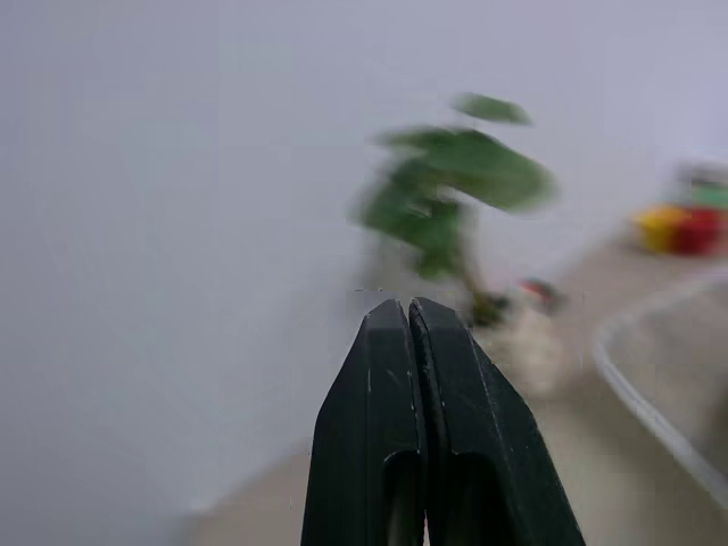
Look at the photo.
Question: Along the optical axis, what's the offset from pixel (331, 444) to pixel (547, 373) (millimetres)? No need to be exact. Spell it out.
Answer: Three hundred seventy-three millimetres.

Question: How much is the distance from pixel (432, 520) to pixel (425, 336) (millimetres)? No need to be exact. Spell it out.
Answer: Twenty-eight millimetres.

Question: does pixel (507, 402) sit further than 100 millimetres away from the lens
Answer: Nope.

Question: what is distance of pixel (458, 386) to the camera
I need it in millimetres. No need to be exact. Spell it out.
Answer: Sixty-seven millimetres.

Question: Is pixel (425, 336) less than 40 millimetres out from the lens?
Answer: Nope.

